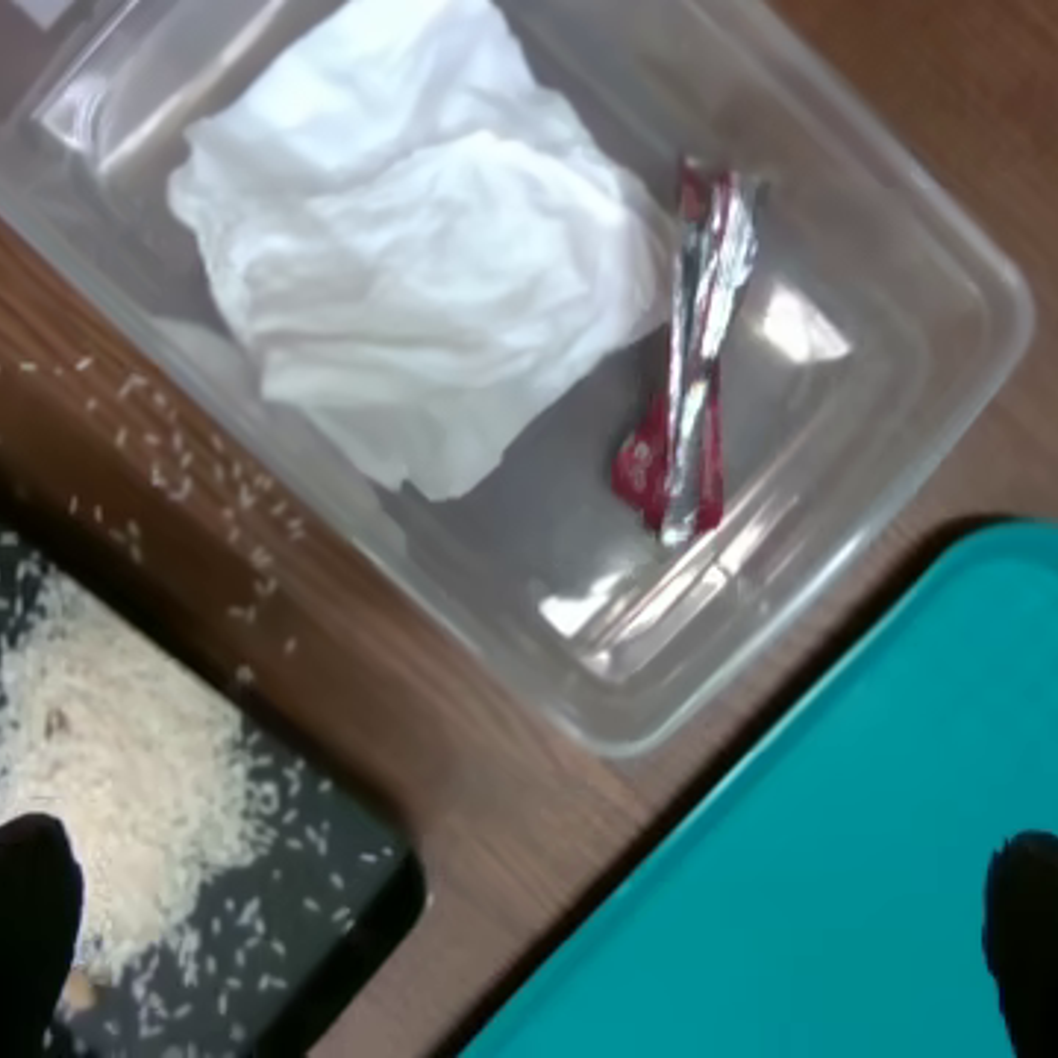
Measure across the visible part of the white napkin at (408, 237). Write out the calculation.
Real size ≈ 15.6 cm
Opposite edges: (270, 67), (545, 404)
Size in pixels = √((545 − 270)² + (404 − 67)²) = 435 px
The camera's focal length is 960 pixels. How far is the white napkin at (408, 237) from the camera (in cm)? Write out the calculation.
Depth = focal length × real size ÷ size in pixels = 960 × 15.6 ÷ 435 = 34.4 cm
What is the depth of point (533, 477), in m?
0.36
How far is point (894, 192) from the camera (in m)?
0.27
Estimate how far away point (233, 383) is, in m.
0.35
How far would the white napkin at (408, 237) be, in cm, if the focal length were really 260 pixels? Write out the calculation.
Depth = focal length × real size ÷ size in pixels = 260 × 15.6 ÷ 435 = 9.3 cm
